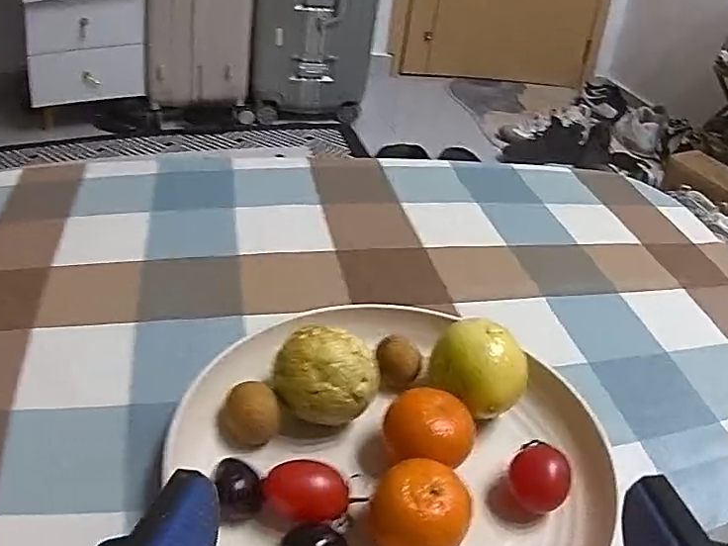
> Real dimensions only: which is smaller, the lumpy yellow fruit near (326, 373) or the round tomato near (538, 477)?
the round tomato
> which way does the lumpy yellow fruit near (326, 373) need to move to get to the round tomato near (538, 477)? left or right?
right
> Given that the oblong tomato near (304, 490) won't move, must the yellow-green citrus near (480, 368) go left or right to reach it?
left
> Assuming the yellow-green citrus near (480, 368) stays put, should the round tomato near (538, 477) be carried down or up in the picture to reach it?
up
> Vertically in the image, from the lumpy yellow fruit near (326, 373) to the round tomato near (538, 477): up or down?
down
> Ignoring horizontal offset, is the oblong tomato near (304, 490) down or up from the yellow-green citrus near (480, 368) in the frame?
down
